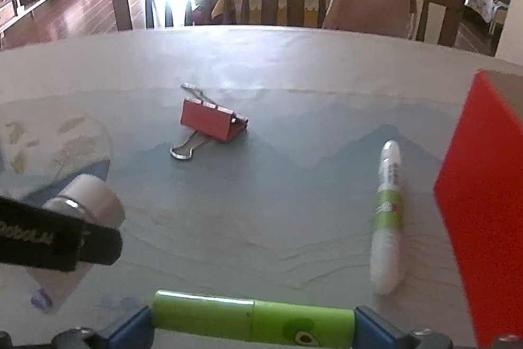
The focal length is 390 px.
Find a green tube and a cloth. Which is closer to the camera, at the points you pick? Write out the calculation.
Green tube: at (210, 316), depth ~ 12.5 cm
Cloth: at (372, 1), depth ~ 78.9 cm
Depths: 12.5 < 78.9
Closer to the camera: green tube
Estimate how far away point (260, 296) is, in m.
0.220
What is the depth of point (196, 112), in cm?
31.2
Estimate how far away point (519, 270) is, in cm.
15.8
